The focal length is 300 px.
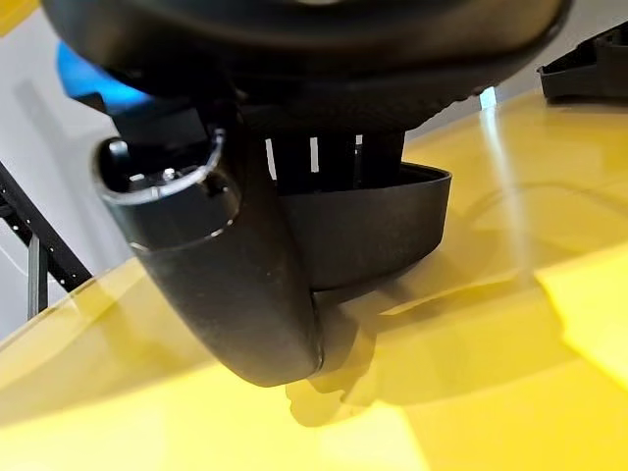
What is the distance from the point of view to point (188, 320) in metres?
0.067

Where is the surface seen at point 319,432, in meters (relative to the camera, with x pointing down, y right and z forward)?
(0.059, 0.002, 0.093)

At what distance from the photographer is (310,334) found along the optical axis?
79 millimetres

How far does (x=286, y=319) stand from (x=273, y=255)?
18mm

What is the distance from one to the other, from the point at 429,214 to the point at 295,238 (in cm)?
5.0

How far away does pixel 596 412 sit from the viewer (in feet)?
0.233

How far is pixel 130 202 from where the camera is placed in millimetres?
48

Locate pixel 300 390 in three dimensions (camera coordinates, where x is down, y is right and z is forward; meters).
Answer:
(0.050, -0.004, 0.102)

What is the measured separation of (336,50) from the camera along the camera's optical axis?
45 mm

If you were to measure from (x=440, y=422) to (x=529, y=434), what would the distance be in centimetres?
2.1

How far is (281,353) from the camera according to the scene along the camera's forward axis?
0.077 metres

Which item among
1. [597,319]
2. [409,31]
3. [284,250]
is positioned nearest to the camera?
[409,31]

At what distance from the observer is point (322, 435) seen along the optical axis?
0.092 meters

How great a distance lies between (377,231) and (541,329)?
6.3 cm

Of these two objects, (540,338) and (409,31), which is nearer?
(409,31)

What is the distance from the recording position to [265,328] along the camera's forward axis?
2.75 inches

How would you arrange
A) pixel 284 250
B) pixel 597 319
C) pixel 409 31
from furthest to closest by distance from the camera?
pixel 597 319, pixel 284 250, pixel 409 31

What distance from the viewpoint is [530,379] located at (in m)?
0.084

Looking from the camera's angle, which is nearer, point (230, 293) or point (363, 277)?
point (230, 293)

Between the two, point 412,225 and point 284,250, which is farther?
point 412,225

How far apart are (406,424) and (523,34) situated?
0.096m

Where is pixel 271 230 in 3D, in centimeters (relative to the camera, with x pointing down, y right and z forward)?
(-0.3, -0.9, 6.1)
